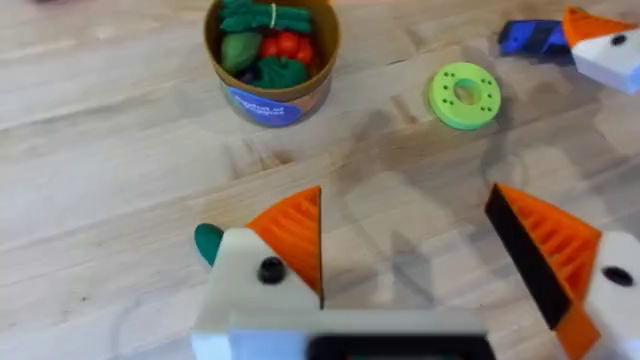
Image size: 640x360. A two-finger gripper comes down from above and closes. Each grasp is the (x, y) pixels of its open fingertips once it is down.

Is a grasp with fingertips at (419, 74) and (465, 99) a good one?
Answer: Yes

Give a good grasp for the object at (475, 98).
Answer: [[461, 98], [495, 126]]

